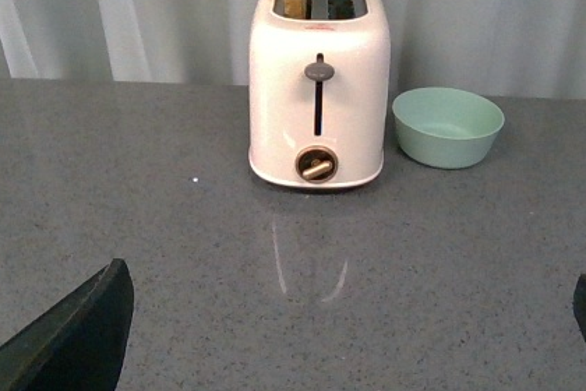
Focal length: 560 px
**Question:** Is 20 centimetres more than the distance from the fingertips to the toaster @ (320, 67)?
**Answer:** no

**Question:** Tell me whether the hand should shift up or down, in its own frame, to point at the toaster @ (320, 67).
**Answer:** down

